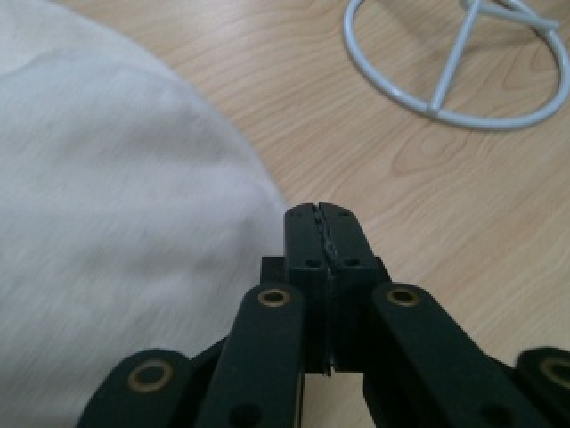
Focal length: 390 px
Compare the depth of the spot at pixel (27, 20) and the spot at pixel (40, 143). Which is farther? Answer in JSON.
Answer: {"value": "spot at pixel (27, 20)"}
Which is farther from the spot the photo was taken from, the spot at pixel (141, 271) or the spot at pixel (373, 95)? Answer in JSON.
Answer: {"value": "spot at pixel (373, 95)"}
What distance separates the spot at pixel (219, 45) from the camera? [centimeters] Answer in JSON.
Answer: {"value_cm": 21.4}
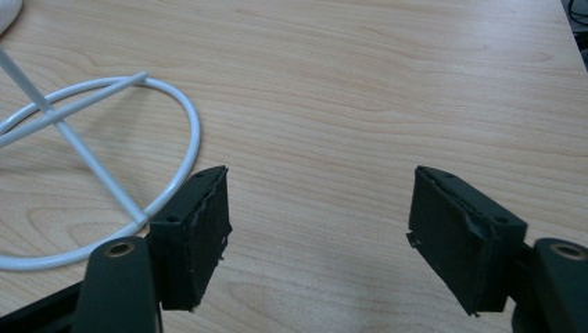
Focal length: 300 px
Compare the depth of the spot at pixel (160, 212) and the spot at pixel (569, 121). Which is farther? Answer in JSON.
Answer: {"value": "spot at pixel (569, 121)"}
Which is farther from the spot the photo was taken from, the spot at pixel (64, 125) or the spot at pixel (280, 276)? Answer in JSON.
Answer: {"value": "spot at pixel (64, 125)"}
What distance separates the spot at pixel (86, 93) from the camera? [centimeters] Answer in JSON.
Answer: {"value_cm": 21.2}
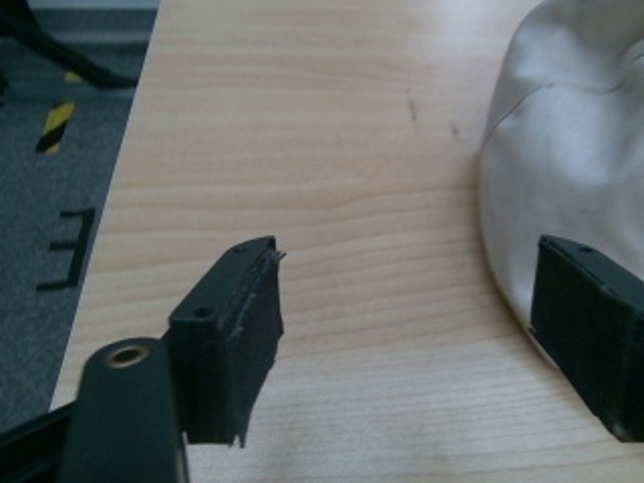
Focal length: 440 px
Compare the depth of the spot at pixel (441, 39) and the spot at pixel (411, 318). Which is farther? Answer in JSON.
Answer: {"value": "spot at pixel (441, 39)"}
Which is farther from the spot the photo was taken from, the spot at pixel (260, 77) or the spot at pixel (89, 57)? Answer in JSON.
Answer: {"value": "spot at pixel (89, 57)"}
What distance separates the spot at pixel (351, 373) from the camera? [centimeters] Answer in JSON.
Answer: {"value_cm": 15.4}
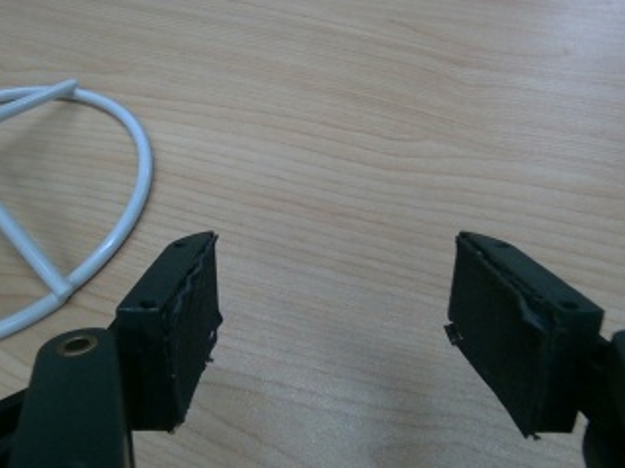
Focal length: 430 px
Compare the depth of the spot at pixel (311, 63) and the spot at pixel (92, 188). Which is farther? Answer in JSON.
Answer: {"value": "spot at pixel (311, 63)"}
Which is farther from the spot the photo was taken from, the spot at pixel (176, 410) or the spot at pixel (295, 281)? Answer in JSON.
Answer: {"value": "spot at pixel (295, 281)"}
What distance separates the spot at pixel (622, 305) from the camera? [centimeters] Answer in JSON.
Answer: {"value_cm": 14.6}
